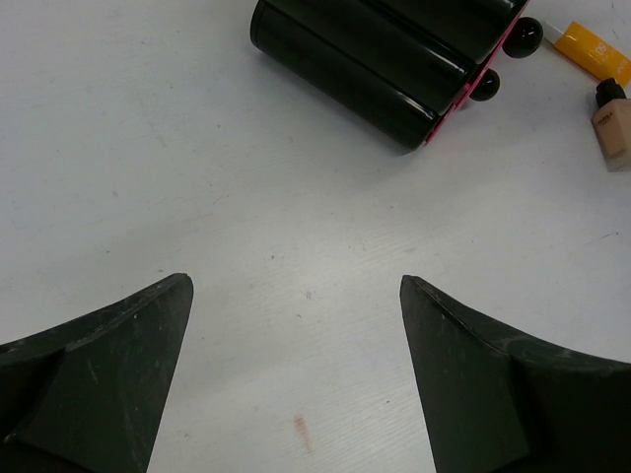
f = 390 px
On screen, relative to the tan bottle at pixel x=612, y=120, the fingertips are lower.
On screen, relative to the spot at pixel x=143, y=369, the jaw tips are higher.
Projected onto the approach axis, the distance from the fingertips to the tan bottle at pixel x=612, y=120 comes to 0.263 metres.
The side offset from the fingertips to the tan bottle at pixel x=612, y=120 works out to 0.314 metres to the right.
